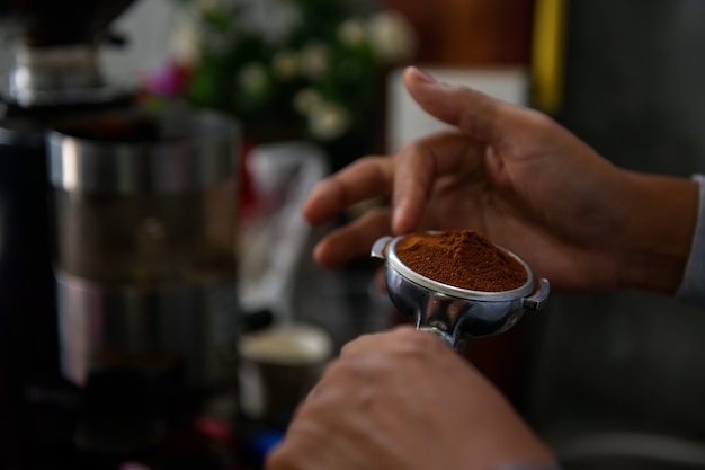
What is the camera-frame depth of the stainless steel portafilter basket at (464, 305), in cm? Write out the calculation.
Edges: (371, 255), (547, 279)
True span across the view: about 10.4 cm
Apparent span = sqrt((547 - 371)^2 + (279 - 255)^2) = 178 px
Focal length: about 830 px
Depth = focal length * true span / apparent span = 830 * 10.4 / 178 = 48.5 cm
